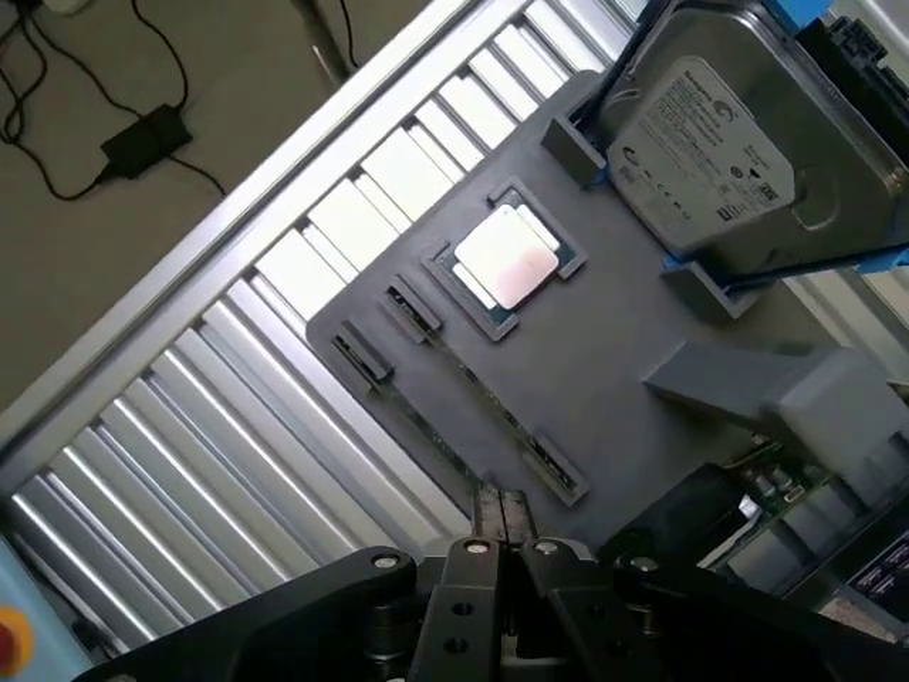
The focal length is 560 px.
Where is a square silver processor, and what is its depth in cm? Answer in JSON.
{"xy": [506, 256], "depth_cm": 28.0}
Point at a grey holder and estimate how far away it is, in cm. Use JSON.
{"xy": [825, 404], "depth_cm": 15.8}
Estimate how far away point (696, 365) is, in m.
0.257
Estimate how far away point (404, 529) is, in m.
0.308
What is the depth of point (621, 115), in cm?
23.0
